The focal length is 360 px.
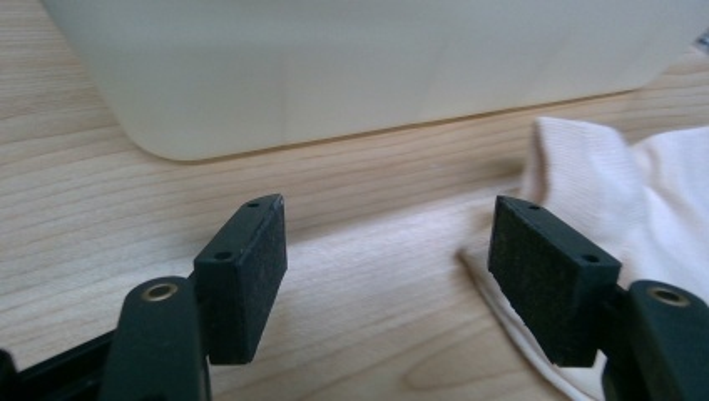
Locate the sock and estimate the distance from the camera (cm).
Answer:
(636, 208), 12.5 cm

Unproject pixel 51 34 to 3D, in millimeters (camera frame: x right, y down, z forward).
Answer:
(-139, -77, 166)

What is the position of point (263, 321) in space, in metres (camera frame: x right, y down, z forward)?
(-0.020, 0.027, 0.079)

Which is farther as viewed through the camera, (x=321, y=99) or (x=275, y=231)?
(x=321, y=99)

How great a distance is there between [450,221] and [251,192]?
77 millimetres

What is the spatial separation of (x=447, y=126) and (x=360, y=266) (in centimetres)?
8.4

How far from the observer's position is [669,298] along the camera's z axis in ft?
0.20

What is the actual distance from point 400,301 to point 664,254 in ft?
0.37

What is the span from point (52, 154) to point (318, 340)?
118 mm

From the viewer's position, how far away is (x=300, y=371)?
0.11 m

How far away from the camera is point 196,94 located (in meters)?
0.11

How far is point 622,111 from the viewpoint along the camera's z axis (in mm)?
197

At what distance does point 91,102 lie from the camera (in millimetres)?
148

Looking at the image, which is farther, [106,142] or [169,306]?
[106,142]

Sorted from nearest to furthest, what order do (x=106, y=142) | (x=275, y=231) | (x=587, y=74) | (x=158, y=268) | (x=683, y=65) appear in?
(x=275, y=231) → (x=158, y=268) → (x=106, y=142) → (x=587, y=74) → (x=683, y=65)

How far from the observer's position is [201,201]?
0.13 meters

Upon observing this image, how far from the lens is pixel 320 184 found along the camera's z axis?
5.62 inches

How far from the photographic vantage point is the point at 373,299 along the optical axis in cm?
12.1
